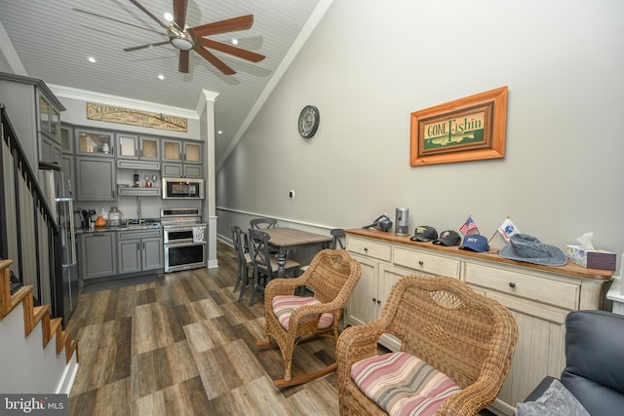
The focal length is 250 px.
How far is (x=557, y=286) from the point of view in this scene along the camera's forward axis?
1321 millimetres

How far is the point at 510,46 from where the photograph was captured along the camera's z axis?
5.79 ft

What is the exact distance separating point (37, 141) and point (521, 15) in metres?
4.46

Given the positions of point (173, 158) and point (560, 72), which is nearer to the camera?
point (560, 72)

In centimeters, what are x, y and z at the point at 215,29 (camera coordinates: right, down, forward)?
(-91, -169, 235)

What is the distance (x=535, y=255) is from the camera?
1430mm

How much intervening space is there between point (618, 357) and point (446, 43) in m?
2.31

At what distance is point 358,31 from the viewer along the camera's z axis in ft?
9.78

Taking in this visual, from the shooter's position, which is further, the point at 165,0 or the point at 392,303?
the point at 165,0

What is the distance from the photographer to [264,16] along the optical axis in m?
3.43

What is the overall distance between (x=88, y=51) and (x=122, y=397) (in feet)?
14.2

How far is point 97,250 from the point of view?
3889mm

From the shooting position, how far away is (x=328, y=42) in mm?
3467

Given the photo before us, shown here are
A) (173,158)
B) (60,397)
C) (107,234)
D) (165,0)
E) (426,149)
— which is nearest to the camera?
(60,397)

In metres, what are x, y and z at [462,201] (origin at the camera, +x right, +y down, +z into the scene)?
(1.25, -0.06, 2.07)

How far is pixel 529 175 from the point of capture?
171cm

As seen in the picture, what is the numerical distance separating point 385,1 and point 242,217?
16.4 ft

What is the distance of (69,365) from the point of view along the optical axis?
6.25 feet

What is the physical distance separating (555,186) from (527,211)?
216mm

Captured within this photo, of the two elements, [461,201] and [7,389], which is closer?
[7,389]

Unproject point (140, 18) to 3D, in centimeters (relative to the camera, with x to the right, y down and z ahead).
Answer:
(-217, -240, 315)

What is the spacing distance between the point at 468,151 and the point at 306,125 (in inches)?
95.7

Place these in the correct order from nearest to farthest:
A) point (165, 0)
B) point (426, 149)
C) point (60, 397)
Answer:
1. point (60, 397)
2. point (426, 149)
3. point (165, 0)
